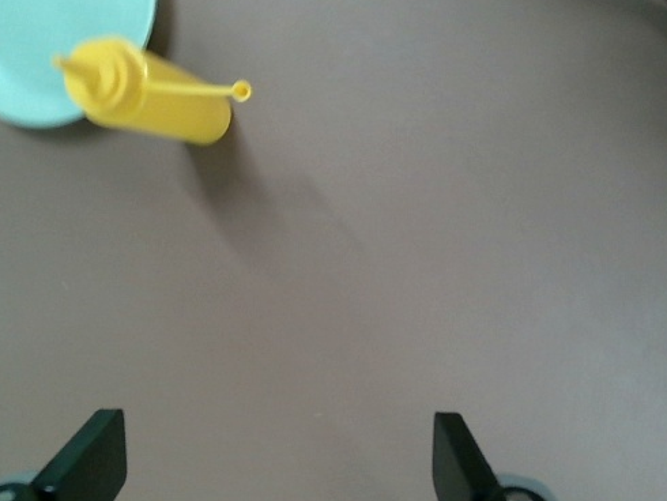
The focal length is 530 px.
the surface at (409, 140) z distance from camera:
15 in.
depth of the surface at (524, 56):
15 in.
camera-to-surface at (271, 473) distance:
17 in.
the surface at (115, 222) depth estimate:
17 in.
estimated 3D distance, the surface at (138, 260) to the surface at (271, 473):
8 in.
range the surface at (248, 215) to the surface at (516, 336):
9 in.
